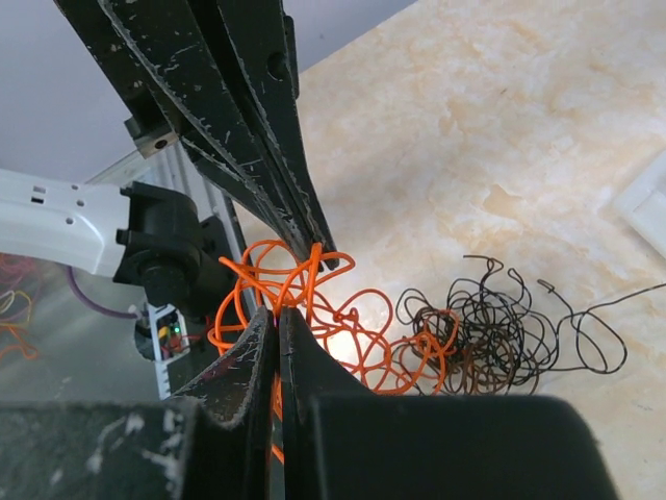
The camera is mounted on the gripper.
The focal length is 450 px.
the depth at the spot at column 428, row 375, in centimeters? 36.9 centimeters from the camera.
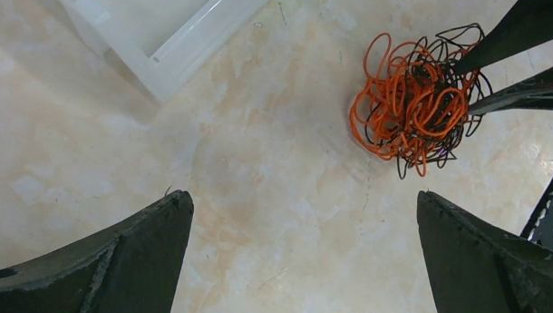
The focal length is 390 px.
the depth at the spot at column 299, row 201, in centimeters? 29.0 centimeters from the camera.
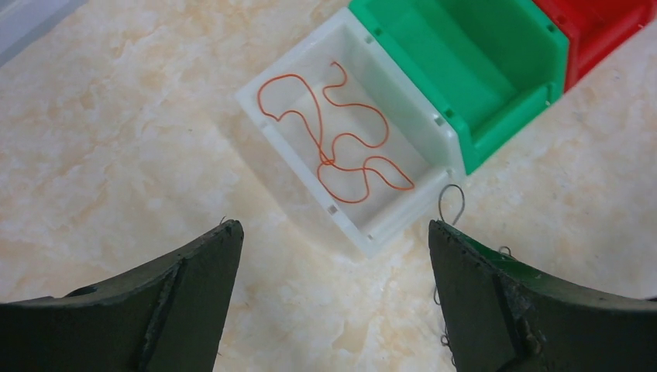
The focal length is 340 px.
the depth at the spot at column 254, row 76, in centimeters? 35.4 centimeters from the camera.
